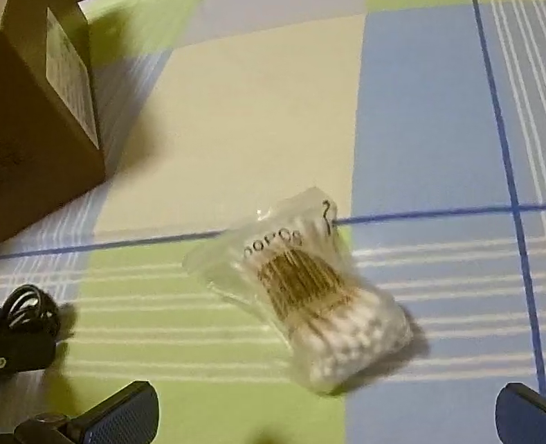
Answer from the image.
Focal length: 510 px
Find the distance between the spot at pixel (248, 212) and the camera. I need it in cm.
25.7 cm.
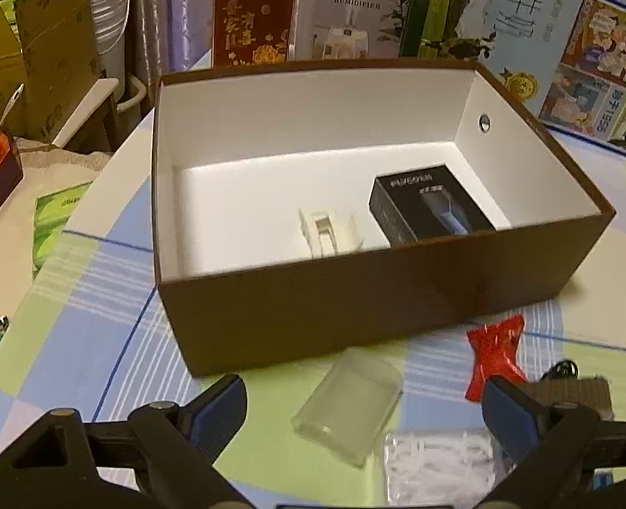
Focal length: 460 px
Find the distance between the spot at pixel (11, 265) and the camera. I need it in cm.
71.2 cm.
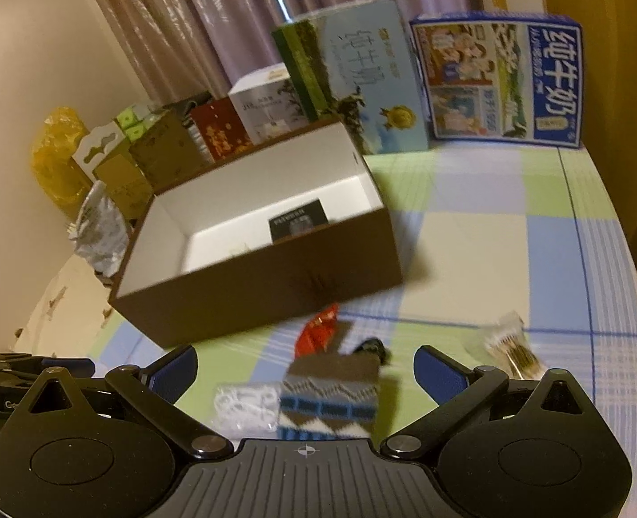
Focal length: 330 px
Find the distance between the spot at pixel (88, 343) and the camera. I need it in cm.
90.6 cm.
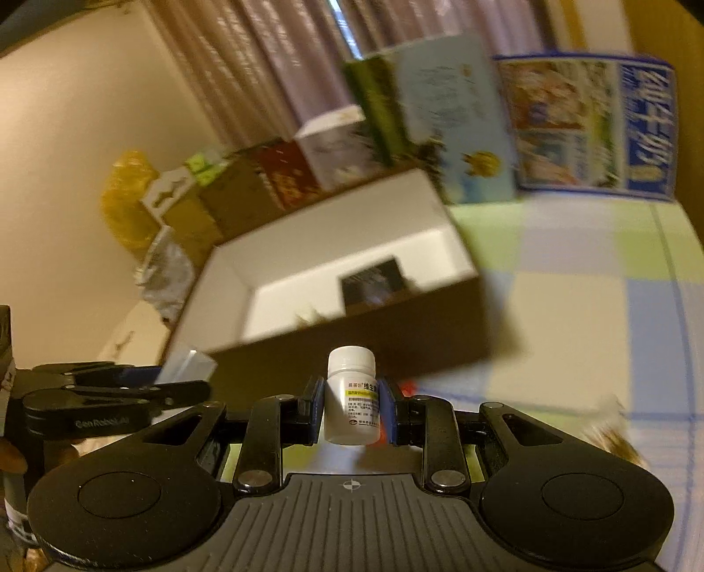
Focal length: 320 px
Find the distance between the spot at pixel (287, 282) and the camera. I need it in cm.
53.7 cm.
